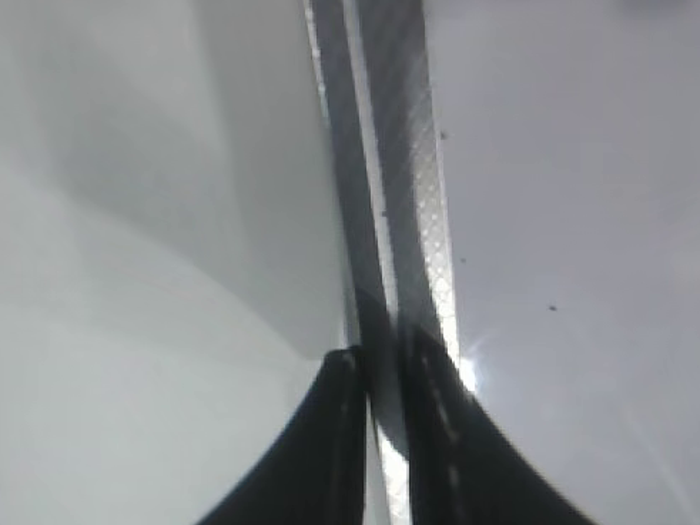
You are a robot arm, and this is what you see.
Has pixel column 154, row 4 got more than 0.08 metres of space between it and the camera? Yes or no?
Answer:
yes
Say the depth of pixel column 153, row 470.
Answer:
17.2 centimetres
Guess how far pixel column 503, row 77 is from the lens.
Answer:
13.2 centimetres
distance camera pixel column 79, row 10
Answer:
12.2 centimetres
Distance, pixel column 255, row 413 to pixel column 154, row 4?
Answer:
9.3 centimetres
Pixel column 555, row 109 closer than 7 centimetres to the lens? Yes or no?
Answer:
no
